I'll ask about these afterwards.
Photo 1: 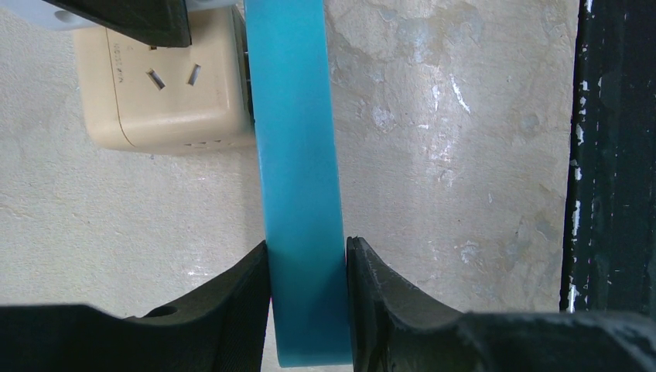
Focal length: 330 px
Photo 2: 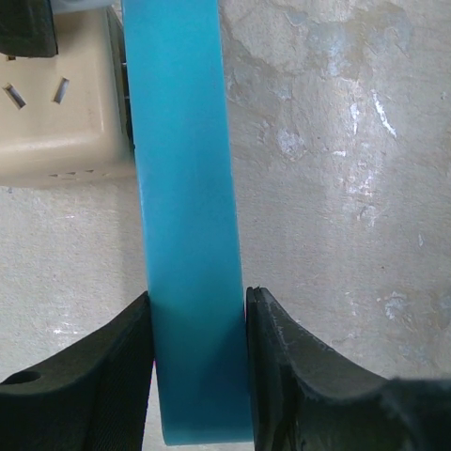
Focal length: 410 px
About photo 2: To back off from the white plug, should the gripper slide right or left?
right
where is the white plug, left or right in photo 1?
left
